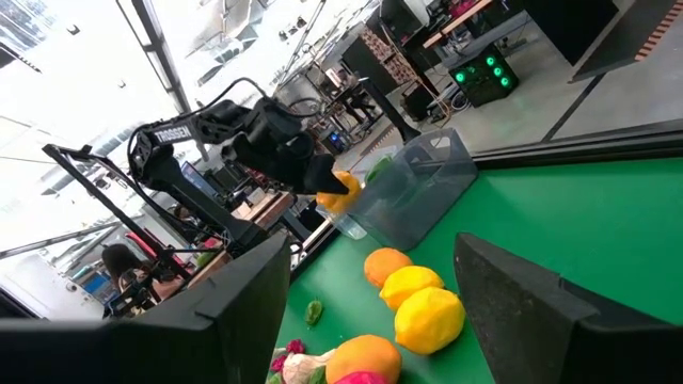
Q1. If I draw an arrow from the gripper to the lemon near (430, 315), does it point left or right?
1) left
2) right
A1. 2) right

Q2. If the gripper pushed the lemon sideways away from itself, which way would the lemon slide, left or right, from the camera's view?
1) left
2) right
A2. 2) right

